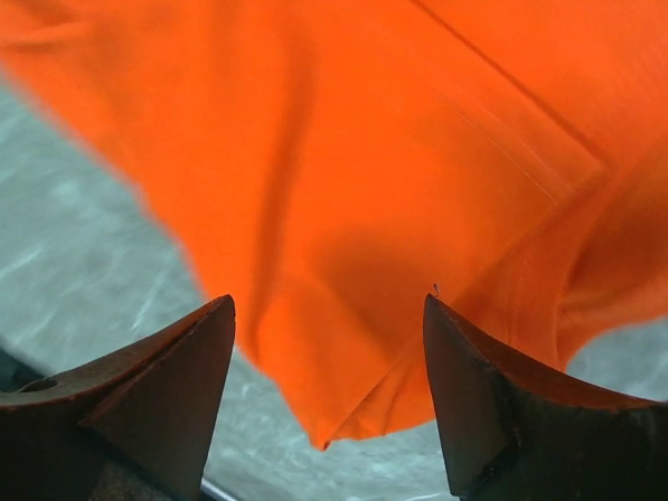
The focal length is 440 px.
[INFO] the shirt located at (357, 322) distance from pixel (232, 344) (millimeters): 68
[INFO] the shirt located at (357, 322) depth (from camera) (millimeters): 198
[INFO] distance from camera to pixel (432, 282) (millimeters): 183
